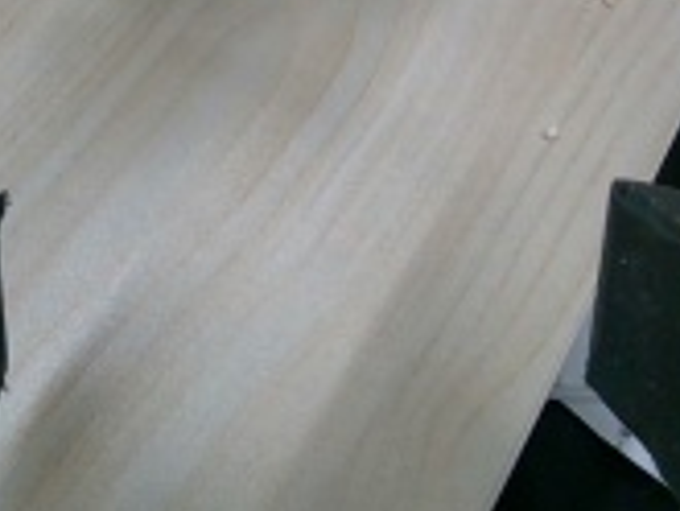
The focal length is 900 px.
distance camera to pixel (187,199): 13.1 cm
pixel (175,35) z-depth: 14.3 cm
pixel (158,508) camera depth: 11.4 cm
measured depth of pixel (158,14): 14.4 cm
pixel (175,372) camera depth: 12.1 cm
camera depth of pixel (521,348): 12.9 cm
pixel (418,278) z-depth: 13.1 cm
